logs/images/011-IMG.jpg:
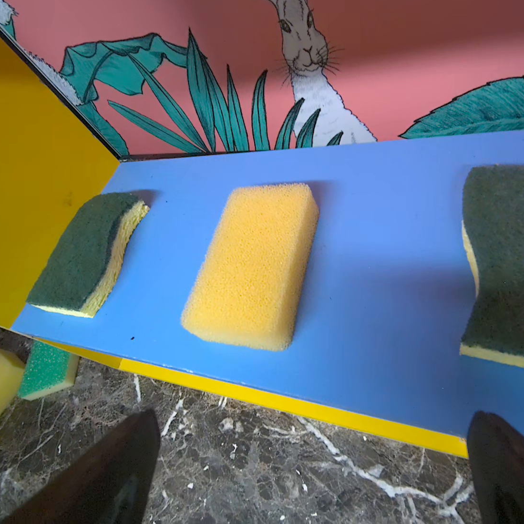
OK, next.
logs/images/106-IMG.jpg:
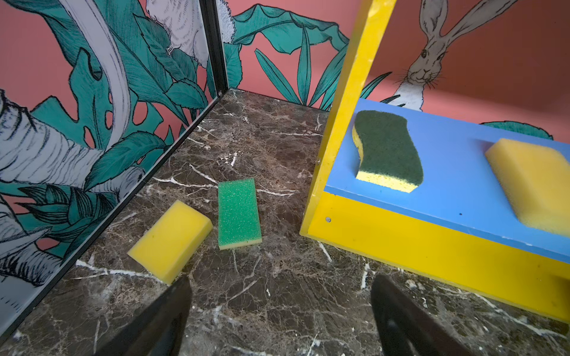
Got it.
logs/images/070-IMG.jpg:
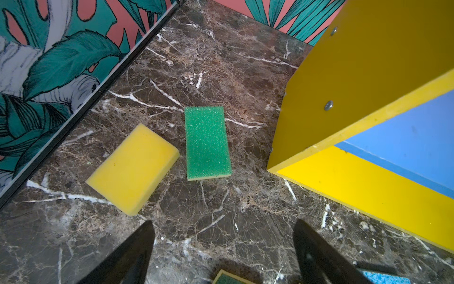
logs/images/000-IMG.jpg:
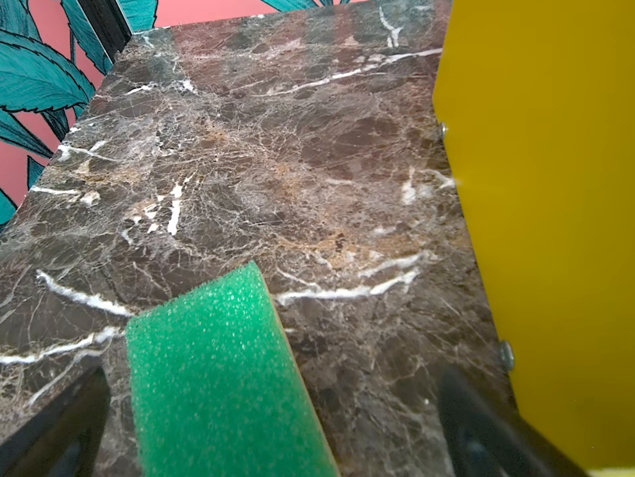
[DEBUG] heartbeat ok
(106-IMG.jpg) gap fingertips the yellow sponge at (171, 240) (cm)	26.6
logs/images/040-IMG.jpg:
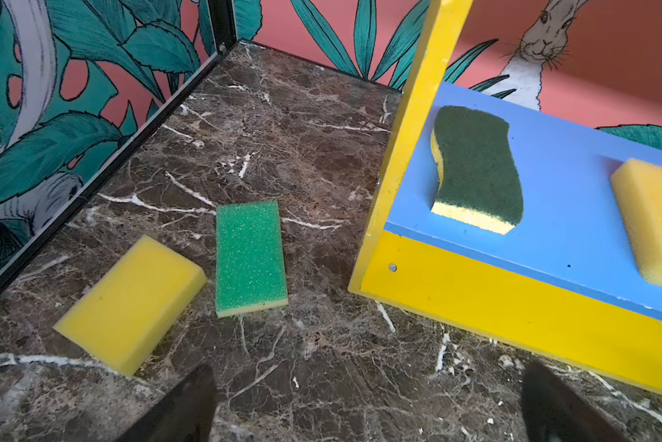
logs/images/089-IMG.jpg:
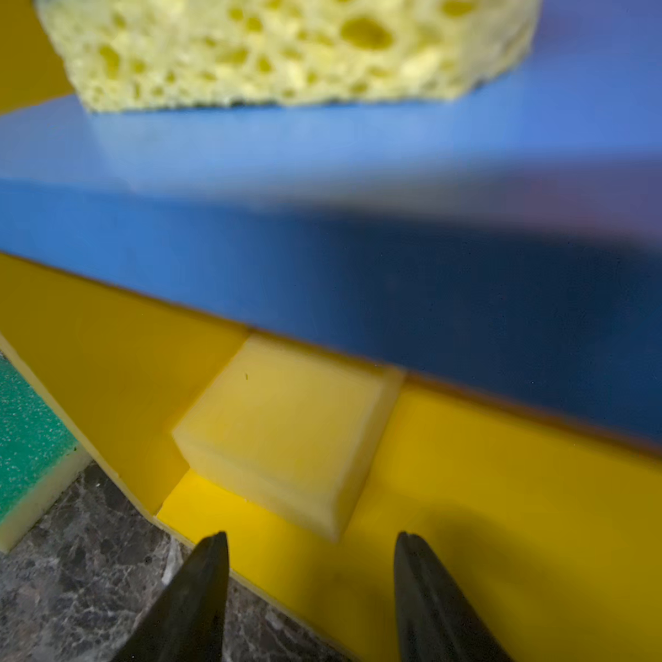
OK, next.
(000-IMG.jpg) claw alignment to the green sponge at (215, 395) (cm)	left: 2.1; down: 4.2
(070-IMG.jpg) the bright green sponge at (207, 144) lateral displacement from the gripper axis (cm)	left: 2.1
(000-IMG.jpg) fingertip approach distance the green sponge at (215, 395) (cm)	2.6
